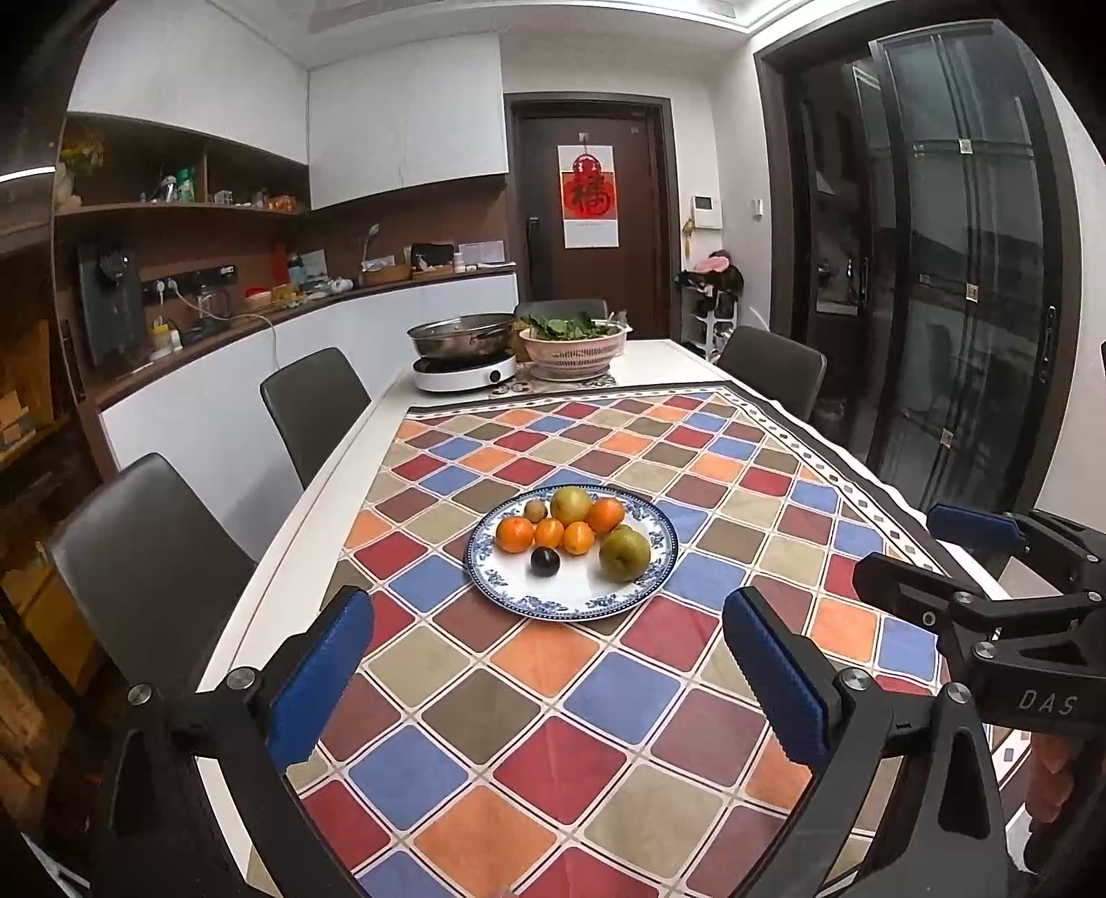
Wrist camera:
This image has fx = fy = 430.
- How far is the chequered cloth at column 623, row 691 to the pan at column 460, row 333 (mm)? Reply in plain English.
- A string stretched from the chequered cloth at column 623, row 691 to the pan at column 460, row 333 would measure 774 millimeters.
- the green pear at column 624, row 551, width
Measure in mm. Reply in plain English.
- Edge to edge, the green pear at column 624, row 551 spans 48 millimeters.
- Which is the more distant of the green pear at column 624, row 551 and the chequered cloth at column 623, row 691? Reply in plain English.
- Seen from the camera, of the green pear at column 624, row 551 and the chequered cloth at column 623, row 691 the further one is the green pear.
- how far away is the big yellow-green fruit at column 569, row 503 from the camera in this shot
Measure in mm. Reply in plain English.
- From the viewpoint of this photo, the big yellow-green fruit at column 569, row 503 is 450 millimeters away.
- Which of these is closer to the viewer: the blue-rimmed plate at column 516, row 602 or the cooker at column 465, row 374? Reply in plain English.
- Of the blue-rimmed plate at column 516, row 602 and the cooker at column 465, row 374, the camera is closer to the blue-rimmed plate.
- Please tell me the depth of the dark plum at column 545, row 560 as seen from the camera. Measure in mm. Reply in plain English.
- Measured from the camera, the dark plum at column 545, row 560 is 403 millimeters away.
